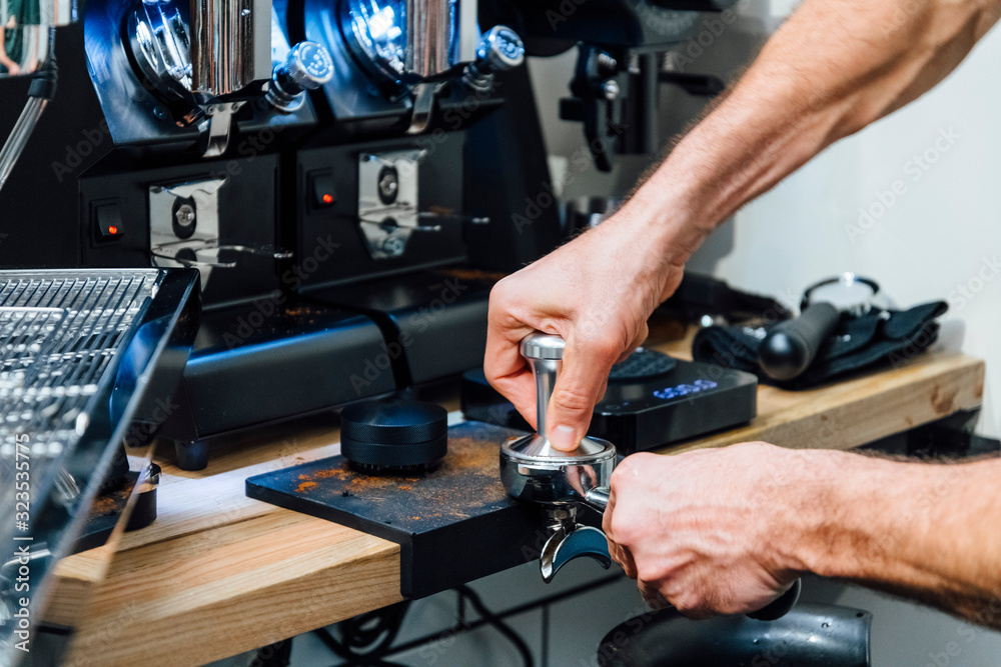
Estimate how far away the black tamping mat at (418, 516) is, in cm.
123.3
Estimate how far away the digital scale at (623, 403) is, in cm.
138.7
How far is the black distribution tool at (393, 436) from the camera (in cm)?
126.8
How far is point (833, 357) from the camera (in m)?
1.56
